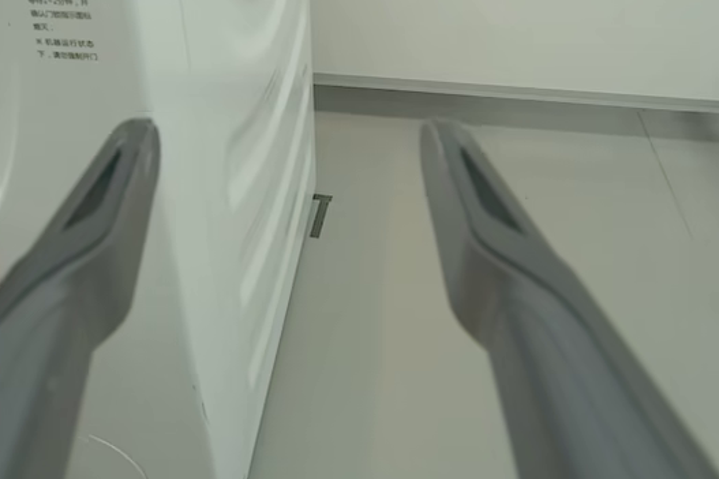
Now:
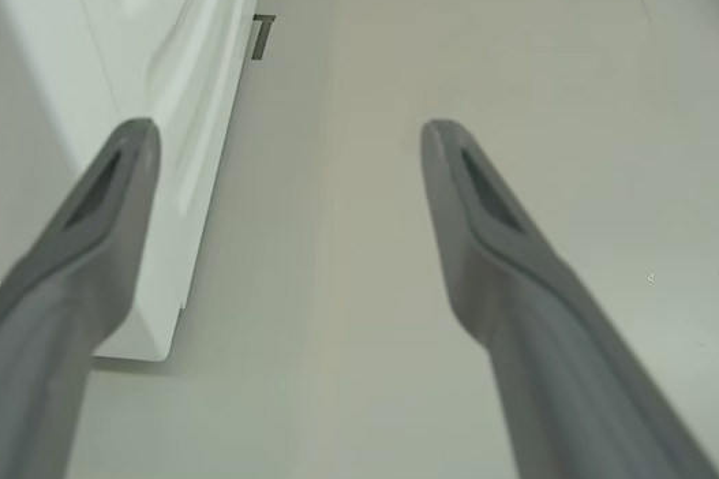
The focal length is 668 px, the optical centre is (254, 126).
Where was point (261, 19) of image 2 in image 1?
[319, 199]
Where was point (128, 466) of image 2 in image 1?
out of view
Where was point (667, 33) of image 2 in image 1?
[702, 232]
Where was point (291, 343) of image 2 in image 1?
out of view
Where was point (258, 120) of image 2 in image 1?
[318, 294]
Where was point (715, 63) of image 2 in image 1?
out of view
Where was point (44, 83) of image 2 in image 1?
[180, 266]
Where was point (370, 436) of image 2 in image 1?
out of view
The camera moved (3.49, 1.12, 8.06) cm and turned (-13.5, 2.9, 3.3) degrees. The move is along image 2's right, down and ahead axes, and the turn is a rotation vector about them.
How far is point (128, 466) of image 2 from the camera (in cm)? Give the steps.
Same point in image 1: out of view, so can't triangulate
Estimated depth: about 46.9 cm
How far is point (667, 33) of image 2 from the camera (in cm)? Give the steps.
Same point in image 1: (702, 232)
Lens distortion: too large to triangulate
Estimated depth: about 74.9 cm
